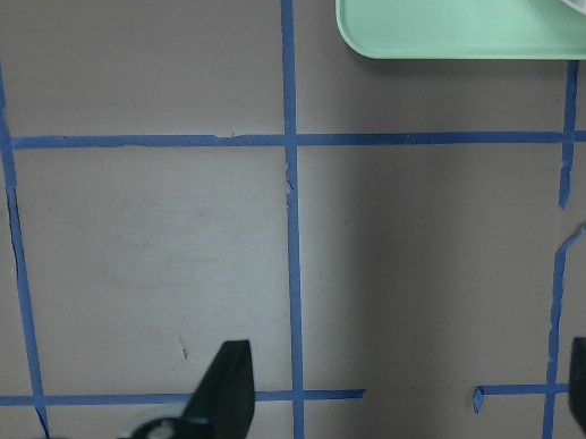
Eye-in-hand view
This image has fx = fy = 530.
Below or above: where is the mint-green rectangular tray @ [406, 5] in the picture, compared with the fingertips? Above.
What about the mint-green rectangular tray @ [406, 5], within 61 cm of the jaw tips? Yes.
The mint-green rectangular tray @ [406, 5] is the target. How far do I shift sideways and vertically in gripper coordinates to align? 0.9 cm to the right; 15.6 cm up.
